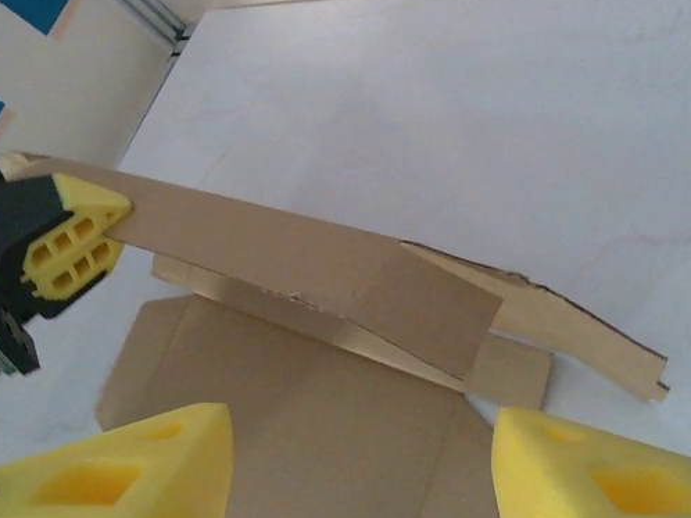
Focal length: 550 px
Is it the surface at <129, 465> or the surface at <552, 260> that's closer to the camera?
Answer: surface at <129, 465>
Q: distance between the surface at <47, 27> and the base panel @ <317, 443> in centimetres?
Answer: 66.0
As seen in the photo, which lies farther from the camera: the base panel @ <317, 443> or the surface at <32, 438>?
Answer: surface at <32, 438>
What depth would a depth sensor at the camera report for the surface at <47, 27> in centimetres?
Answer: 72.0
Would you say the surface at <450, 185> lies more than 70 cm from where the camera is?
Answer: no
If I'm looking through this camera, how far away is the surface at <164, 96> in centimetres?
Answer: 75.1
